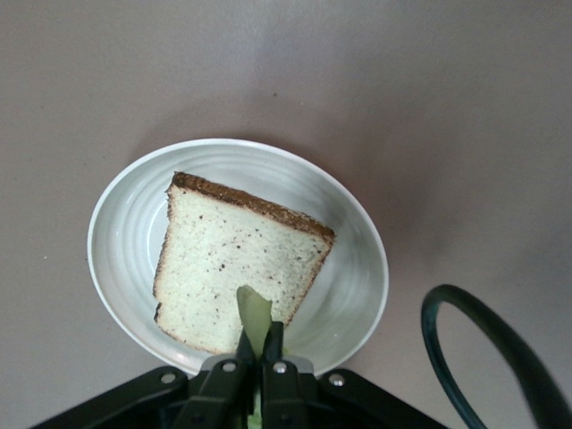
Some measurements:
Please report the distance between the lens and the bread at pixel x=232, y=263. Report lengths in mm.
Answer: 231
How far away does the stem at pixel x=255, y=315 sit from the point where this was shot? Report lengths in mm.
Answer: 148
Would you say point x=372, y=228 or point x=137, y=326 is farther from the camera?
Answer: point x=137, y=326
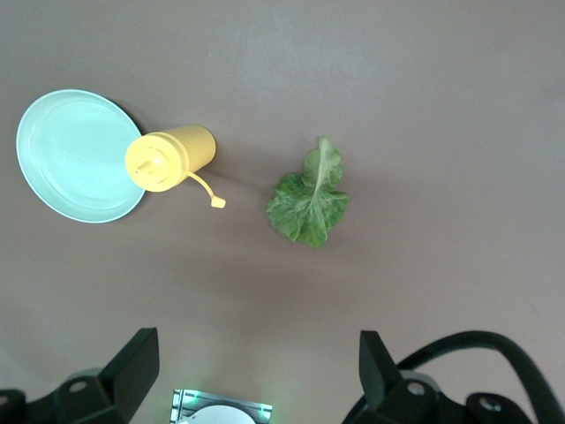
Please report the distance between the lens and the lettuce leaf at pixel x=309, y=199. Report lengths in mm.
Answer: 520
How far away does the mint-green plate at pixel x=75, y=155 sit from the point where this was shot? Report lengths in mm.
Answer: 525
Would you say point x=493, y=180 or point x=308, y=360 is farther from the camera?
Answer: point x=308, y=360
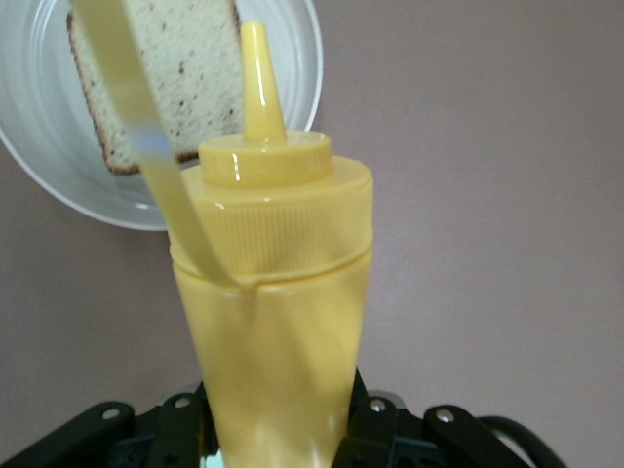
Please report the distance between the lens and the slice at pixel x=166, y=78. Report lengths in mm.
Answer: 229
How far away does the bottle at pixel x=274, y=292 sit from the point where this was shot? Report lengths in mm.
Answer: 84
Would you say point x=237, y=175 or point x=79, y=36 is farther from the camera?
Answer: point x=79, y=36
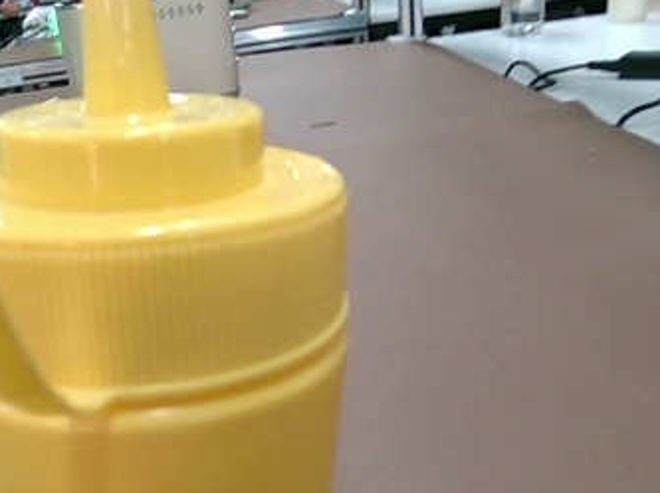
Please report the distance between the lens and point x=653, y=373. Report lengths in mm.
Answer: 403
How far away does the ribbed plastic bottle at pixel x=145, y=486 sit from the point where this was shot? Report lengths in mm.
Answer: 78
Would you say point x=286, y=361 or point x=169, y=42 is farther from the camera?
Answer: point x=169, y=42
